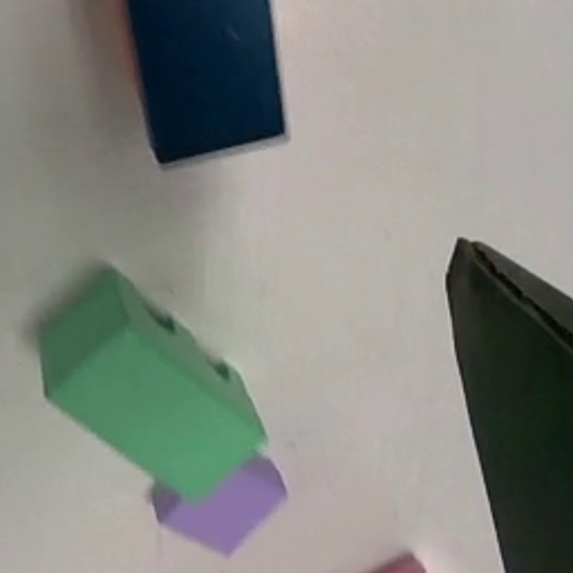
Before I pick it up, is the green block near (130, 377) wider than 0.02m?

yes

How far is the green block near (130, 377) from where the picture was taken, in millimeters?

Estimated at 223mm.

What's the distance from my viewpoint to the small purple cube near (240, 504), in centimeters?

About 27.1cm.

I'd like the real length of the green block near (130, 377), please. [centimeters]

I'd say 6.5cm.

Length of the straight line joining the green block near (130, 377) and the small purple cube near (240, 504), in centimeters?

Looks like 7.5cm.

